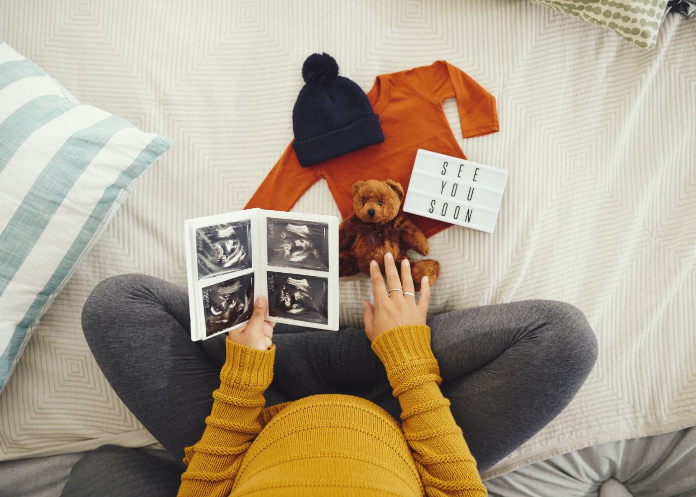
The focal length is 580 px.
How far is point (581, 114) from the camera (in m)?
1.16
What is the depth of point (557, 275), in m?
1.15
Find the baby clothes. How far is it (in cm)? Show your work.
Location: (398, 144)
Edge pixels: (244, 207), (484, 90)
Span in pixels = √((484 − 244)² + (207 − 90)²) = 267 px
True span ≈ 53.7 cm
Distance = focal length × true span / span in pixels = 580 × 53.7 / 267 = 116.7 cm
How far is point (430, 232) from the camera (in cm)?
116.5
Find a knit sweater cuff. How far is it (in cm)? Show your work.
Location: (405, 352)
Edge pixels: (372, 343), (436, 361)
Span in pixels = √((436 − 372)² + (361 − 343)²) = 66 px
True span ≈ 11.4 cm
Distance = focal length × true span / span in pixels = 580 × 11.4 / 66 = 100.2 cm
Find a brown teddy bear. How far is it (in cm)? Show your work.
Location: (381, 232)
Edge pixels: (353, 184), (419, 288)
Span in pixels = √((419 − 353)² + (288 − 184)²) = 123 px
True span ≈ 23.4 cm
Distance = focal length × true span / span in pixels = 580 × 23.4 / 123 = 110.3 cm
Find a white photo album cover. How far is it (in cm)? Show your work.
Location: (262, 269)
Edge pixels: (188, 275), (337, 264)
Span in pixels = √((337 − 188)² + (275 − 264)²) = 149 px
True span ≈ 25.7 cm
Distance = focal length × true span / span in pixels = 580 × 25.7 / 149 = 100.0 cm
